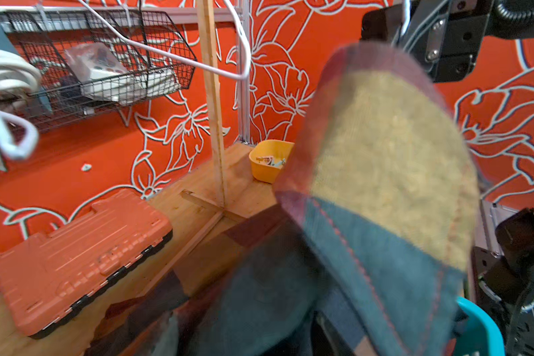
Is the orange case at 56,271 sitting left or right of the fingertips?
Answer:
Left.
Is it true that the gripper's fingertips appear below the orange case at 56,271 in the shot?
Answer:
Yes.
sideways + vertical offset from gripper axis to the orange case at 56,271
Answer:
Left by 32.6 cm, down by 19.6 cm.
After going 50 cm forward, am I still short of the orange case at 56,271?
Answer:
No.
